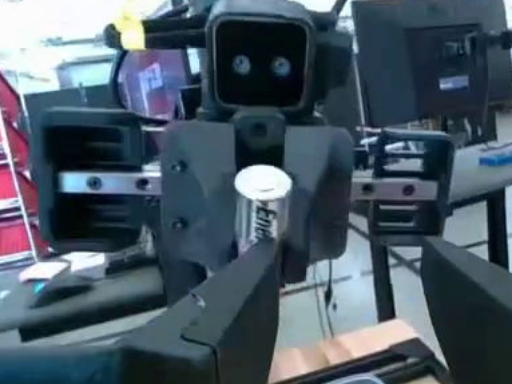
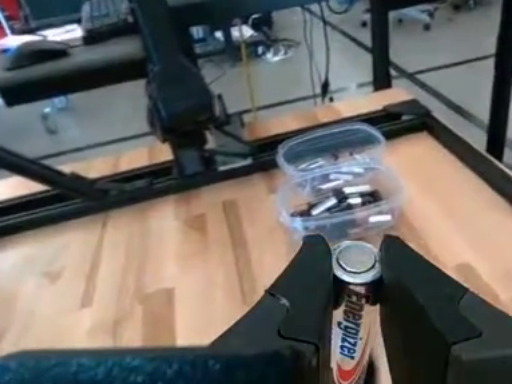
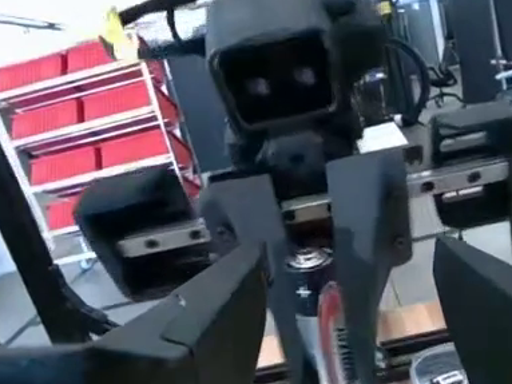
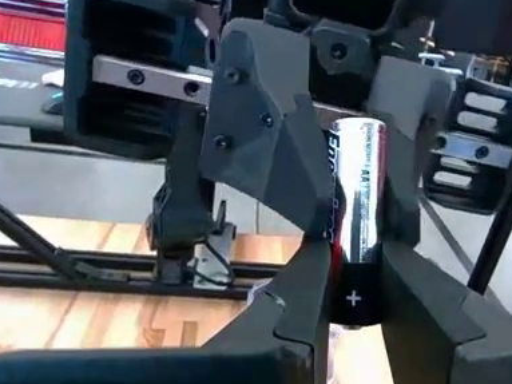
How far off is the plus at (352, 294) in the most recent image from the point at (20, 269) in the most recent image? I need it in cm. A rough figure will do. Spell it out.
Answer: Seventy centimetres.
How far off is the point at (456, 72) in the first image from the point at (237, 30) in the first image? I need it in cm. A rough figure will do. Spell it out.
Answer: One hundred twenty-seven centimetres.
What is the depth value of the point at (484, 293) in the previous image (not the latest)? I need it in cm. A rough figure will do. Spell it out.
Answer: Eight centimetres.
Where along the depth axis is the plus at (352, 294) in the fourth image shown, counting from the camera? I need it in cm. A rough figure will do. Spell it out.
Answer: Nine centimetres.
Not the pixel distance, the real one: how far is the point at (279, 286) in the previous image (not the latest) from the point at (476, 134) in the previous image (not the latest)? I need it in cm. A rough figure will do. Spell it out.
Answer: Ten centimetres.
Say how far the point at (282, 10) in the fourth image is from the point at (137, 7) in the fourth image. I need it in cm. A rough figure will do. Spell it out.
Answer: Six centimetres.
